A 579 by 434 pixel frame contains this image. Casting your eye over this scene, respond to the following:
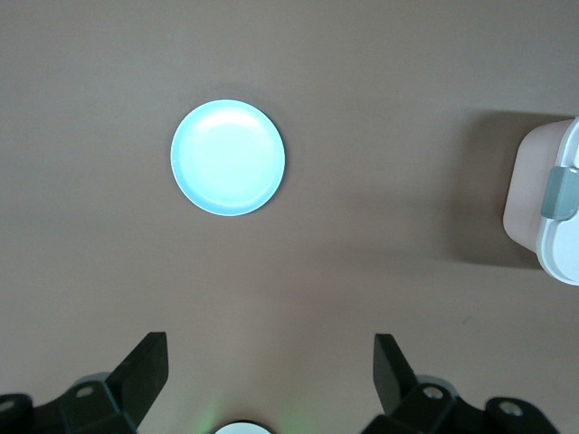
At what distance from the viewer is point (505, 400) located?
0.100m

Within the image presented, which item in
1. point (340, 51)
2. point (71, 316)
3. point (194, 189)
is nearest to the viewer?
point (340, 51)

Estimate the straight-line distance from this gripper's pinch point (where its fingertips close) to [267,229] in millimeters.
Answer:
447

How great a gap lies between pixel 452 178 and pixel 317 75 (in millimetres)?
278

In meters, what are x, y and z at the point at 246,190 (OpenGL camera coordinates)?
(-0.077, 0.051, -0.590)

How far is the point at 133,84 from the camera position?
562mm

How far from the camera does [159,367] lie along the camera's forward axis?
14.3cm

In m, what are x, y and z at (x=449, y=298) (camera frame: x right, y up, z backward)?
(0.281, -0.140, -0.626)

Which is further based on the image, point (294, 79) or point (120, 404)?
point (294, 79)

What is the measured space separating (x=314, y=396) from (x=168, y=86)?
0.619 meters

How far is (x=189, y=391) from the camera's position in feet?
2.237

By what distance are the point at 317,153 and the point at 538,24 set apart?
383 millimetres

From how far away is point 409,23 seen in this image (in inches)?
20.97

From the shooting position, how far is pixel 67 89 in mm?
567

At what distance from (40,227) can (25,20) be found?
33.5 centimetres

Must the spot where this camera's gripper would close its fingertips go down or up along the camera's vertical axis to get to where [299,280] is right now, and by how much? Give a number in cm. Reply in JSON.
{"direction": "down", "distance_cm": 4.5}

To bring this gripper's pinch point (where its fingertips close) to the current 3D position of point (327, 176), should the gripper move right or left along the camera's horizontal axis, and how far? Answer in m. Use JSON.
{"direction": "right", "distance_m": 0.068}

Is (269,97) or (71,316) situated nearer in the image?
(269,97)

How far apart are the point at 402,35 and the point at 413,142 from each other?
0.537 feet

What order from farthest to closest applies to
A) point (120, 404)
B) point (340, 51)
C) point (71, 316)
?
point (71, 316) > point (340, 51) > point (120, 404)

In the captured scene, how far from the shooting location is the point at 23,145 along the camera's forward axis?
0.588 meters

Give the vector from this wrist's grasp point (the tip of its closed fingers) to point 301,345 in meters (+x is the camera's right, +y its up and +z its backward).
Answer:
(0.028, -0.171, -0.490)

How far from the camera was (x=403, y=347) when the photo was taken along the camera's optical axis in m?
0.649

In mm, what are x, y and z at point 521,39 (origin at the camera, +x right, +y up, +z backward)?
(351, 278, -533)

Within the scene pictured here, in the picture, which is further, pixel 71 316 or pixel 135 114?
pixel 71 316

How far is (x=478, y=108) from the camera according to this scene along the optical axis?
0.556 metres

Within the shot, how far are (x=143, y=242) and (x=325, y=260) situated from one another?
323 mm
